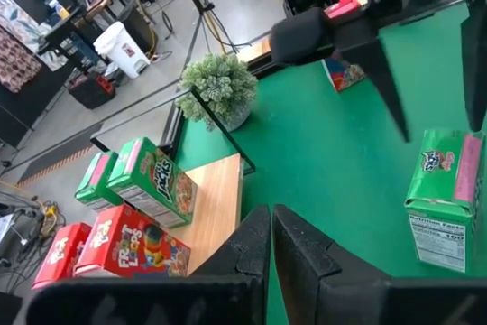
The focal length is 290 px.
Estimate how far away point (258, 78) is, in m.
0.646
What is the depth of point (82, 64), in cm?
379.8
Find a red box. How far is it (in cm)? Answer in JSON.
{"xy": [130, 251], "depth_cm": 30.2}
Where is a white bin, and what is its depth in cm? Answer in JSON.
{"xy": [114, 44], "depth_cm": 344.7}
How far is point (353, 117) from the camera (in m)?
0.446
